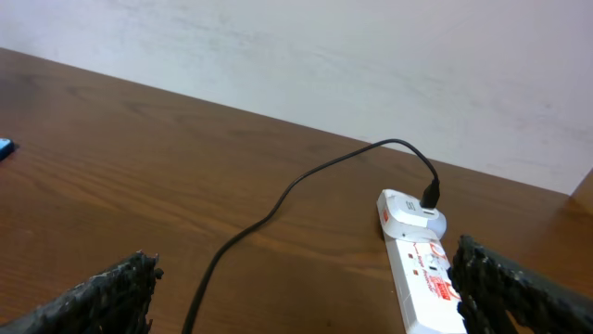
> Which object, the spot at pixel (479, 212) or the spot at pixel (261, 70), has more distance to the camera?
spot at pixel (261, 70)
> Which object, the spot at pixel (20, 250) or the spot at pixel (477, 287), has more distance to the camera?
spot at pixel (20, 250)
> Which object, the spot at pixel (407, 205) or the spot at pixel (498, 205), has more distance to the camera?
spot at pixel (498, 205)
> What's the camera's distance to the spot at pixel (31, 93) (inches)?
19.2
> How far does the spot at pixel (498, 205) sit from the spot at pixel (479, 212) (inches)?
2.5
> How far is the spot at pixel (20, 250) to the spot at pixel (407, 205) (inches)?
14.7
